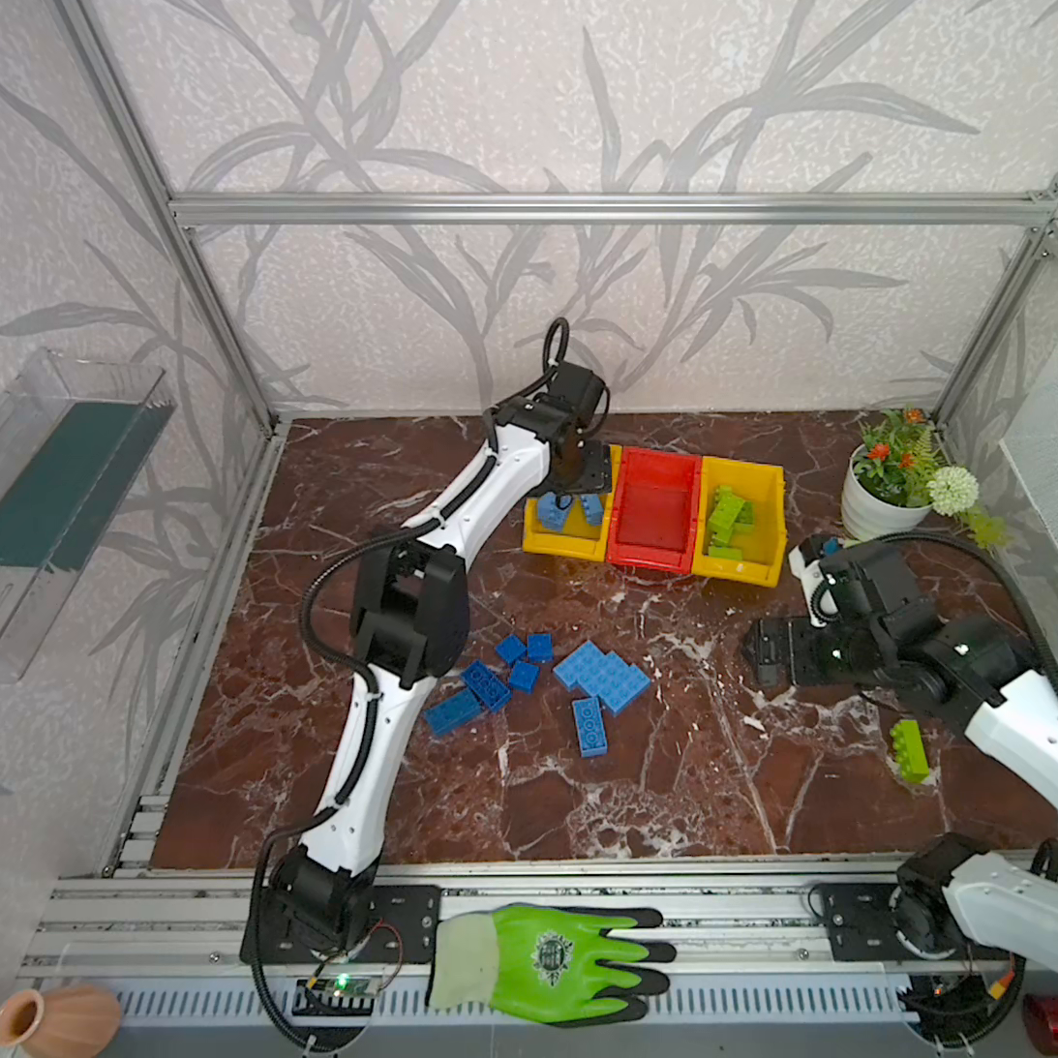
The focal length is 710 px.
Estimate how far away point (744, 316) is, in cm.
112.9
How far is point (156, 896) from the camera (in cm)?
78.3
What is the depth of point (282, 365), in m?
1.184
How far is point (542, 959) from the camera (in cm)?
71.8
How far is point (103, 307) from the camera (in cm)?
86.3
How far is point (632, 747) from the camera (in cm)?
87.8
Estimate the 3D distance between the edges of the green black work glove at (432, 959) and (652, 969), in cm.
22.2
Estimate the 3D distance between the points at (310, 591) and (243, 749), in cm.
45.3
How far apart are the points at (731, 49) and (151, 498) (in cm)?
93.3
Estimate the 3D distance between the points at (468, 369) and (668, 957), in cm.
87.1
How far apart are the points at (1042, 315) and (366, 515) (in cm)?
104.2
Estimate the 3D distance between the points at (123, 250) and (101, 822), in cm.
69.8
